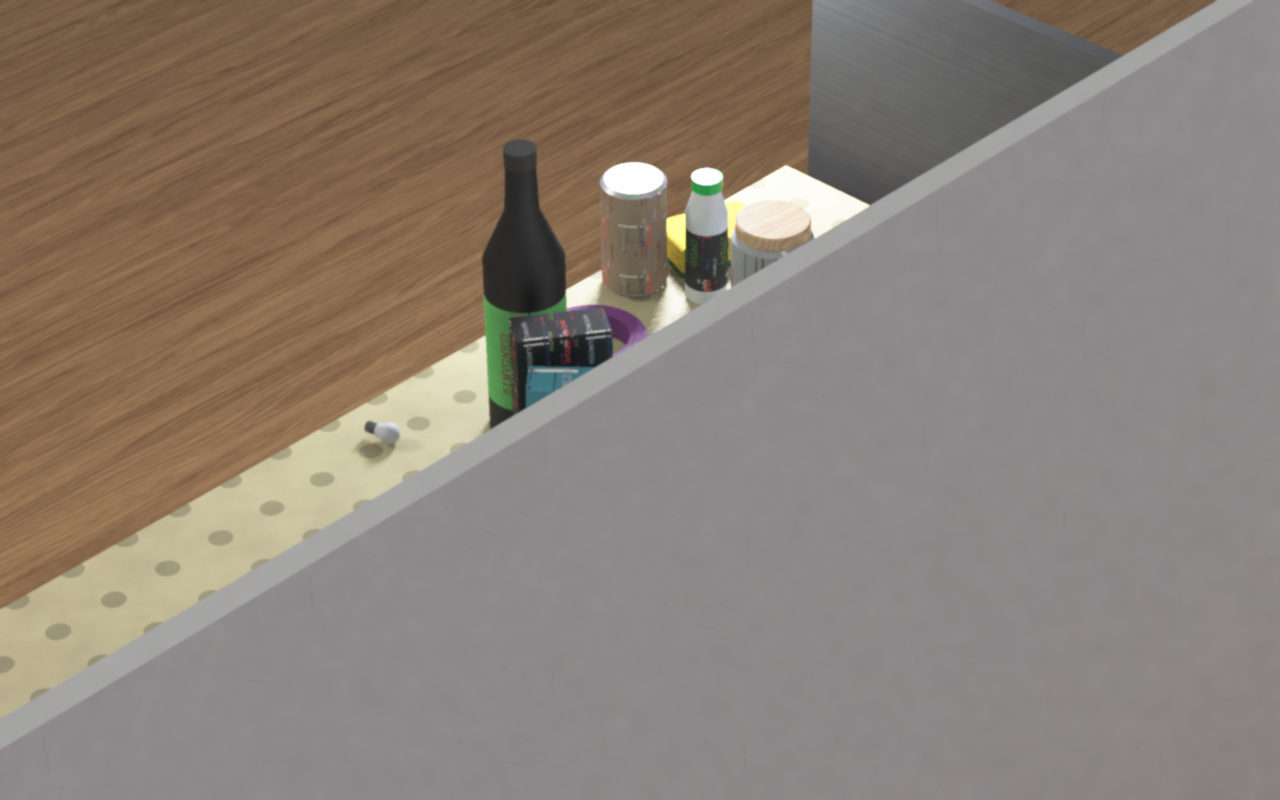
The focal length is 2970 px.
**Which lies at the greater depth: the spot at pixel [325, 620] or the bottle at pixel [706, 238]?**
Of the spot at pixel [325, 620] and the bottle at pixel [706, 238], the one farther from the camera is the bottle at pixel [706, 238].

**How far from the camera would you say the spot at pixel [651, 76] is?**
Along the camera's viewing axis, the spot at pixel [651, 76] is 4.69 m out.

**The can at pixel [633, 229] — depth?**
The range from the camera to the can at pixel [633, 229] is 2.92 m.

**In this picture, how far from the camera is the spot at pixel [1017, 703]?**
From the viewpoint of this photo, the spot at pixel [1017, 703] is 2.45 m away.

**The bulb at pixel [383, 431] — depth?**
From the lens, the bulb at pixel [383, 431] is about 2.76 m away.

